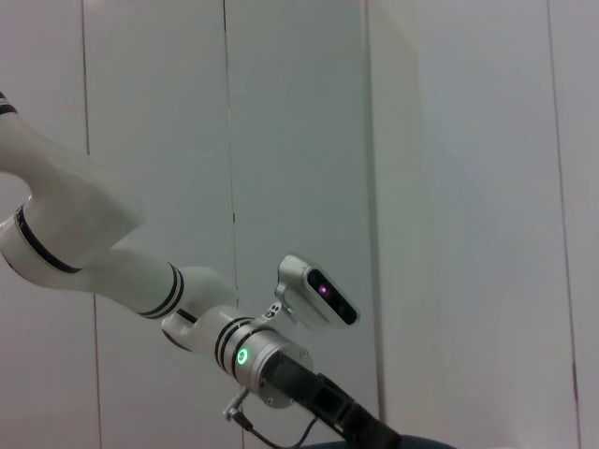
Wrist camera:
i need the depth for the spot at (357, 224)
Give it in metres. 1.37 meters, roughly.
Range to the spot at (302, 191)? Give it in metres. Around 1.38 meters.
Tell me how far into the scene the spot at (349, 65) sits, measured from the camera. Give it in metres. Roughly 1.41 meters from the viewpoint.
Tell me how far into the scene the spot at (57, 75) sits, measured from the camera. Give it in metres. Roughly 1.37 meters.
depth of the spot at (43, 434)
Give it in metres. Approximately 1.27 meters.
how far away is the spot at (147, 106) from the camera in this shot
Give it in metres. It's about 1.38 meters away.
